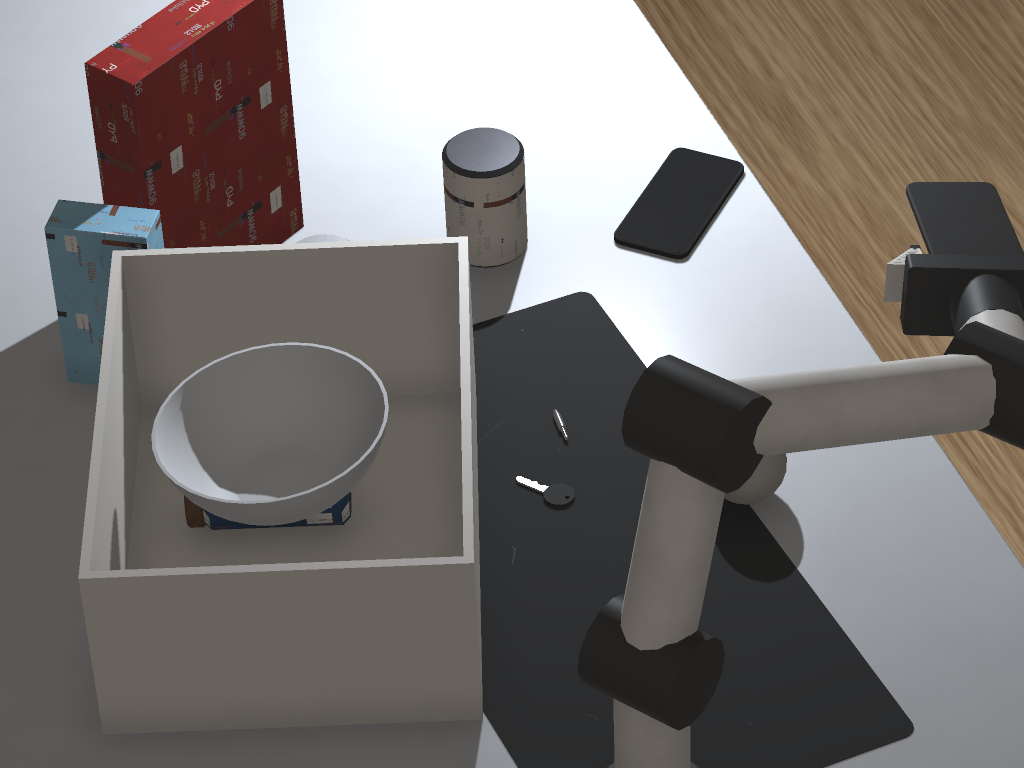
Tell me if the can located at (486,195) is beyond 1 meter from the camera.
Yes
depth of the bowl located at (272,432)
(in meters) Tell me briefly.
It's 2.93 meters away.
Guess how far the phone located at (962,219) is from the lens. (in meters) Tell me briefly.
2.82 meters from the camera.
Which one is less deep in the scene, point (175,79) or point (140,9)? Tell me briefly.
Point (175,79) is nearer.
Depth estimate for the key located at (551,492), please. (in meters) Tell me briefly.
2.97 meters.
